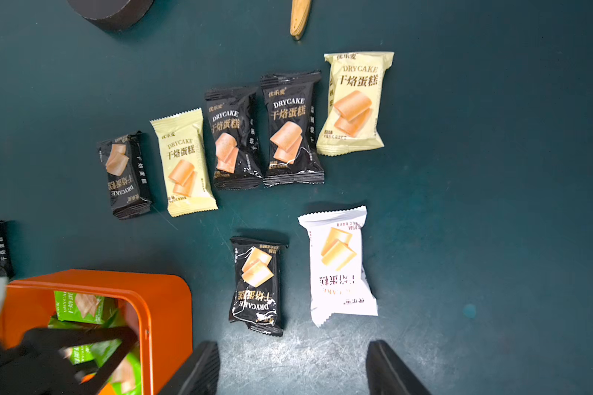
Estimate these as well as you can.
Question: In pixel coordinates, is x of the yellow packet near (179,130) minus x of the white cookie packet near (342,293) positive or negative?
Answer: negative

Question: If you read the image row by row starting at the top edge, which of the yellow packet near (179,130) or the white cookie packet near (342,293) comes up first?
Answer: the yellow packet

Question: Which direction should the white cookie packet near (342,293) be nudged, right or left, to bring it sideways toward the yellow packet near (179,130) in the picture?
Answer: left

